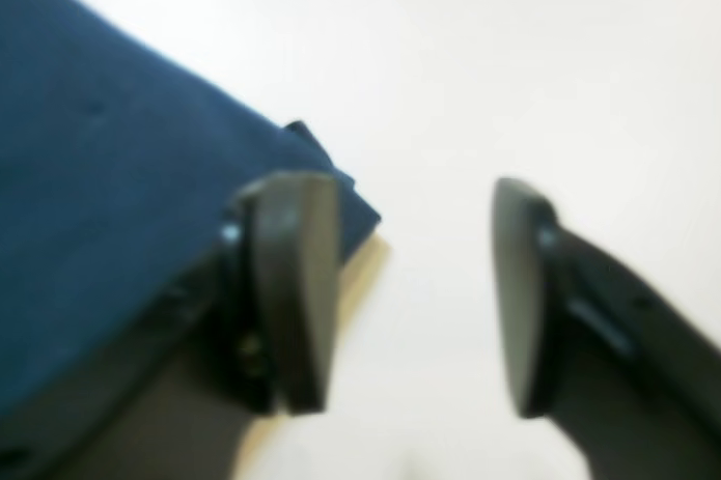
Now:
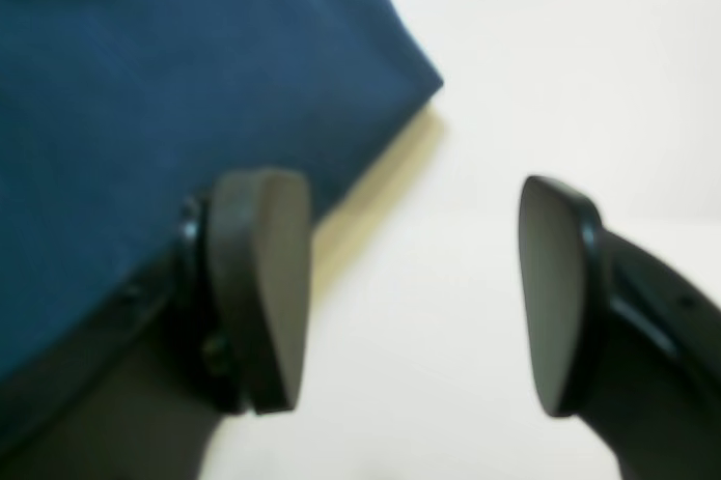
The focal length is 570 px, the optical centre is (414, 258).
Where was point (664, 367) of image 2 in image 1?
on the gripper
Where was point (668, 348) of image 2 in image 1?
on the gripper
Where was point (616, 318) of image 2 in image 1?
on the gripper
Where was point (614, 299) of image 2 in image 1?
on the gripper
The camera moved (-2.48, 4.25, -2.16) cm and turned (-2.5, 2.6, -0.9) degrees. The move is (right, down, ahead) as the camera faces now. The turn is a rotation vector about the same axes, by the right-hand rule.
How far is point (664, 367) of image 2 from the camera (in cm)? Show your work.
Same point in image 1: it moves with the camera, so can't triangulate
Depth ≈ 7.2 cm
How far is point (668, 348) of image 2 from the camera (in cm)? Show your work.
Same point in image 1: it moves with the camera, so can't triangulate
Depth ≈ 7.1 cm
